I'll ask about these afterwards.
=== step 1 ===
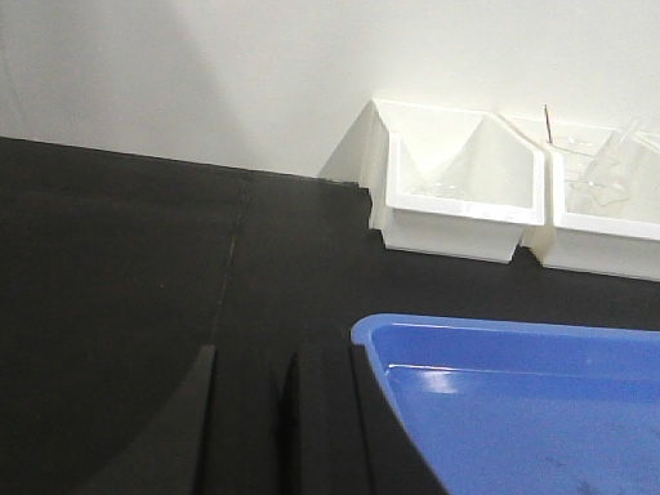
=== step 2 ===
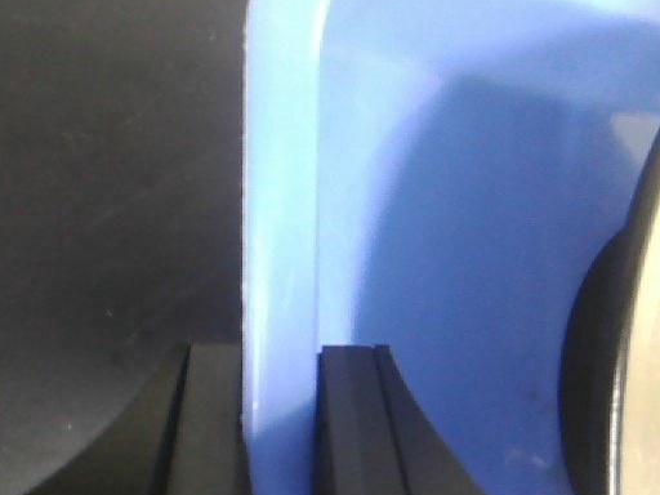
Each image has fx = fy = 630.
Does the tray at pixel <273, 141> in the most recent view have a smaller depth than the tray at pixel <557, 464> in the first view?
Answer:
yes
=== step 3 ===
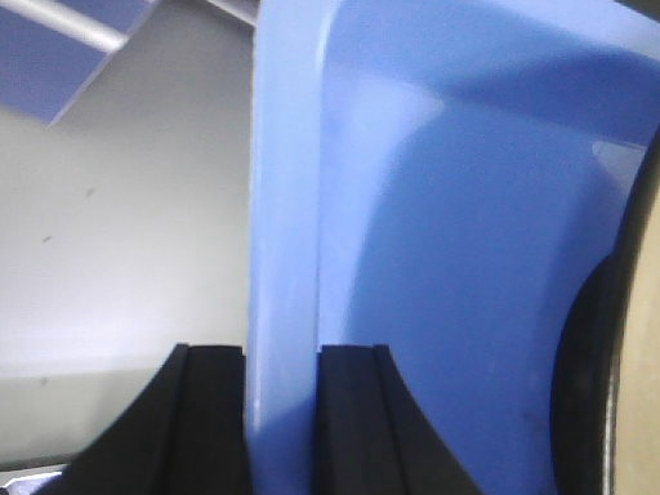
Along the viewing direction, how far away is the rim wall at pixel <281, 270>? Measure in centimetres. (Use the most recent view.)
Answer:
11.0
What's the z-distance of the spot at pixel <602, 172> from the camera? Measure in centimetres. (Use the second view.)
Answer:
22.9
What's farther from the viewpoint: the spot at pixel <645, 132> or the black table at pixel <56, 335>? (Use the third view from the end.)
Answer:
spot at pixel <645, 132>
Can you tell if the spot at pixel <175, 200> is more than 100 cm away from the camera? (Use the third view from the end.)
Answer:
no
